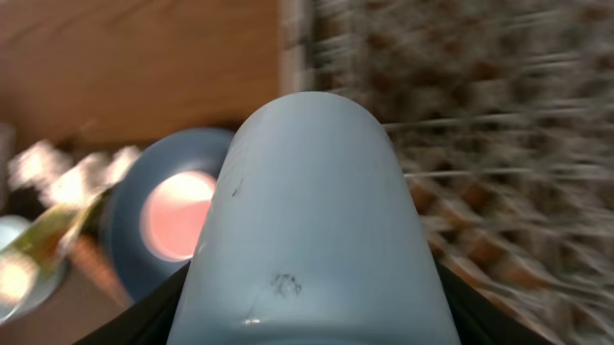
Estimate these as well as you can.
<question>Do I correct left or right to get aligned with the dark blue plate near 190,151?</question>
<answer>left</answer>
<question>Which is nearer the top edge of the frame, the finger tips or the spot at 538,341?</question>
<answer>the finger tips</answer>
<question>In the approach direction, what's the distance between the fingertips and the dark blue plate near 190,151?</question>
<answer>10.3 inches</answer>
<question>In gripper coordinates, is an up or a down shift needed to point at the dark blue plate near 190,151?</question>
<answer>down</answer>
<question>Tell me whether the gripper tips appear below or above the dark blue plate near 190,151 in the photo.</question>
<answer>below</answer>
